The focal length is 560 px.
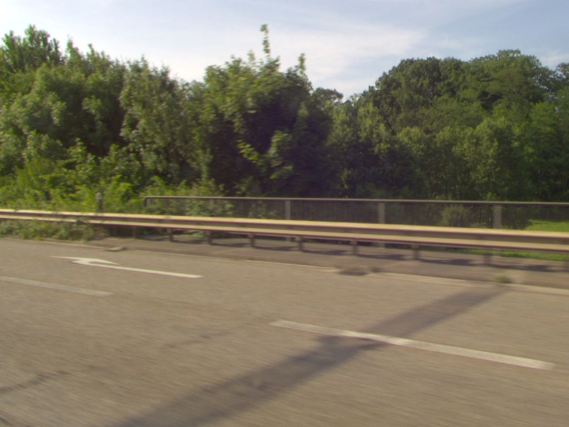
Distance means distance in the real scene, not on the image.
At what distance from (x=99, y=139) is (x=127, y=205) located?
6372 millimetres

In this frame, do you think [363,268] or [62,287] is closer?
[62,287]

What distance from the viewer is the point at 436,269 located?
943 cm

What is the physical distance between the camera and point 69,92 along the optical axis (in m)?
22.5

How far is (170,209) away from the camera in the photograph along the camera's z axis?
1580 cm

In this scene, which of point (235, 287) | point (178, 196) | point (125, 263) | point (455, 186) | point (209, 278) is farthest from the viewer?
point (455, 186)

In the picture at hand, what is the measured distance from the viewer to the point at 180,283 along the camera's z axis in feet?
29.4

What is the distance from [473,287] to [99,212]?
10.7 metres

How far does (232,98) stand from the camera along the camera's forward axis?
61.5ft

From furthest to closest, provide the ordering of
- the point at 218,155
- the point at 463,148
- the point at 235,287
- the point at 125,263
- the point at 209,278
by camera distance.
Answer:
1. the point at 463,148
2. the point at 218,155
3. the point at 125,263
4. the point at 209,278
5. the point at 235,287

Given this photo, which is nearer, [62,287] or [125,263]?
[62,287]

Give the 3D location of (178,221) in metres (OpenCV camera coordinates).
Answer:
(-2.51, 0.16, 13.67)

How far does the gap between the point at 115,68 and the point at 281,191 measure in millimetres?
10284

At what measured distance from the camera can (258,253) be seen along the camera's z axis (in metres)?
11.8

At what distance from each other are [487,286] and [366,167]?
31871 mm

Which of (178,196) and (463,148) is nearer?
(178,196)

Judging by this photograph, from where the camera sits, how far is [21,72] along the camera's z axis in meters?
28.0

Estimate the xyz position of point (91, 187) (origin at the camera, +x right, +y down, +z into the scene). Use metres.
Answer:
(-6.25, -0.85, 18.86)

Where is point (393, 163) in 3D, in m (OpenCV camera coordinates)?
(7.95, -3.48, 39.80)

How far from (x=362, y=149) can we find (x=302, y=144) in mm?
22405

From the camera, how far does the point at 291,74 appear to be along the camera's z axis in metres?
19.0

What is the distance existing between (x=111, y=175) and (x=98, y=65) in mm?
6359

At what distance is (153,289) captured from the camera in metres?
8.43
